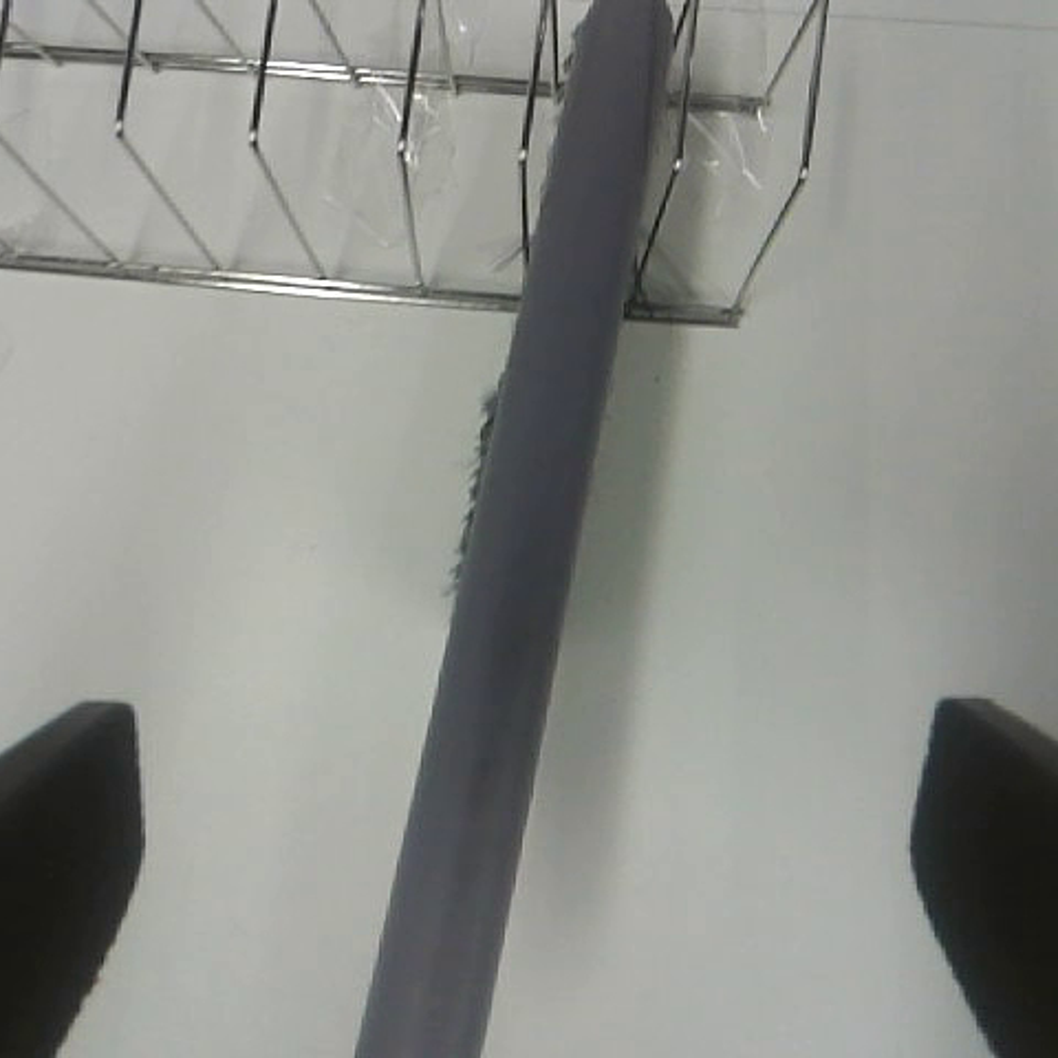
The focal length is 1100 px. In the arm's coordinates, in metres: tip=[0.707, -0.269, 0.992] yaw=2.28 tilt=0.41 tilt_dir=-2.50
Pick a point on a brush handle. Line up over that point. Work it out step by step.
Brush handle: at (530, 483)
Where the gripper would land: (497, 645)
Gap right in the picture: about 0.008 m
Gap up in the picture: about 0.039 m
Picture right, in the arm's axes = (cos(yaw), sin(yaw)) = (cos(2.28), sin(2.28)) = (-0.651, 0.759)
Picture up, in the arm's axes = (-sin(yaw), cos(yaw)) = (-0.759, -0.651)
Move = gap right * picture right + gap up * picture up = 0.008 * (-0.651, 0.759) + 0.039 * (-0.759, -0.651) = (-0.035, -0.019) m
Goal = tip + move = (0.707, -0.269) + (-0.035, -0.019) = (0.672, -0.288) m
Length of the move = sqrt((-0.035)^2 + (-0.019)^2) = 0.040 m
Lined up before the move (within 0.02 m)? 0.040 >= 0.02, so no
